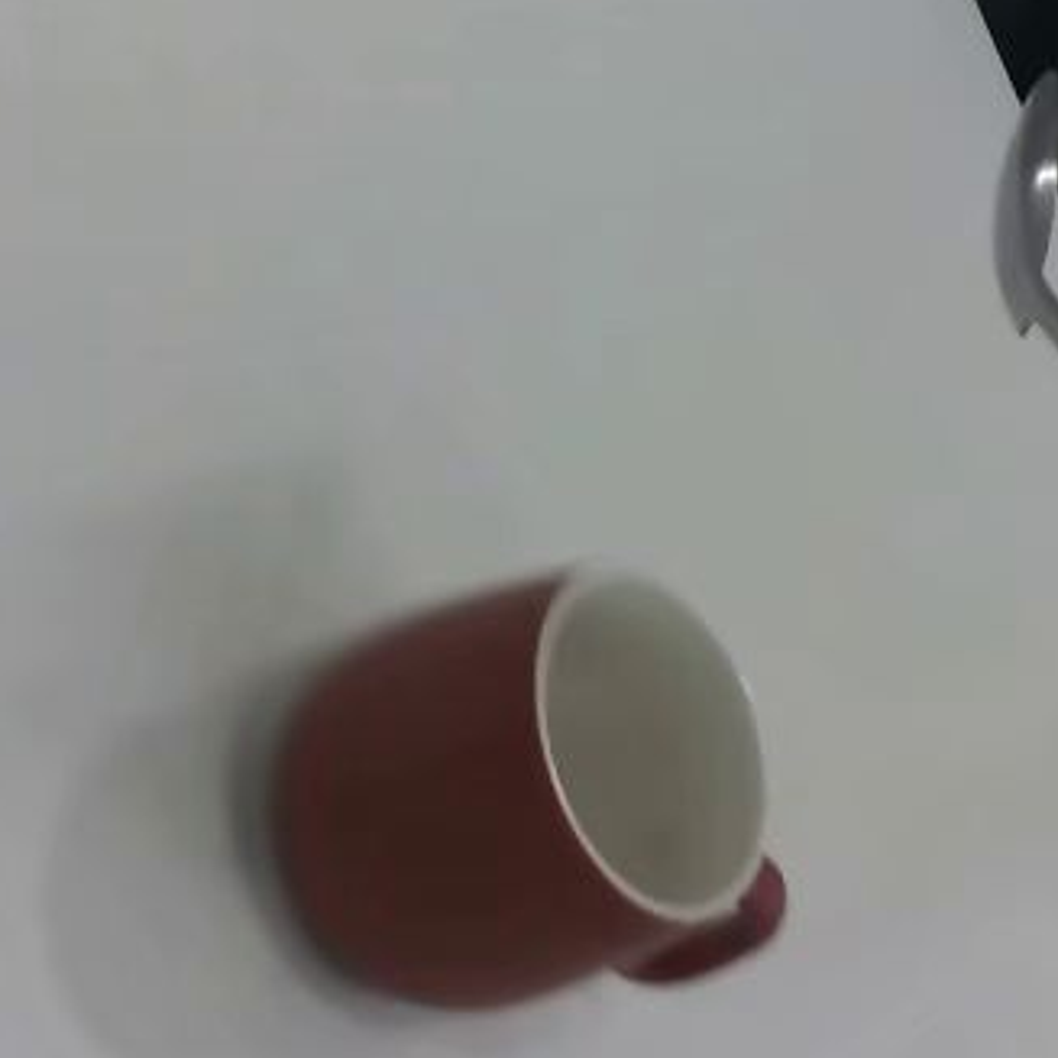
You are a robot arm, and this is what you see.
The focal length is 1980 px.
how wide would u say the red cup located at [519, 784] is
approximately 10.7 cm

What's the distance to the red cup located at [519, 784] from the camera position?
approximately 39.3 cm

